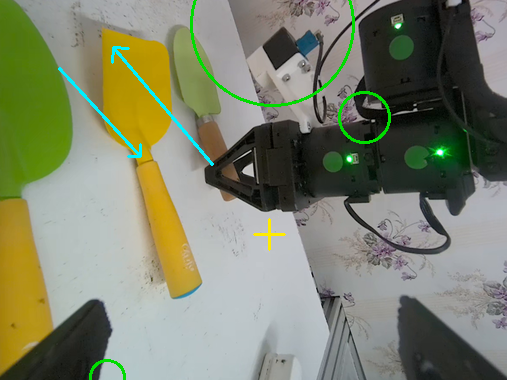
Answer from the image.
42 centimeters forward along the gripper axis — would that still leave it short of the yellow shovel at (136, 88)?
no
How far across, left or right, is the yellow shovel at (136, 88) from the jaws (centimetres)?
10.2 centimeters left
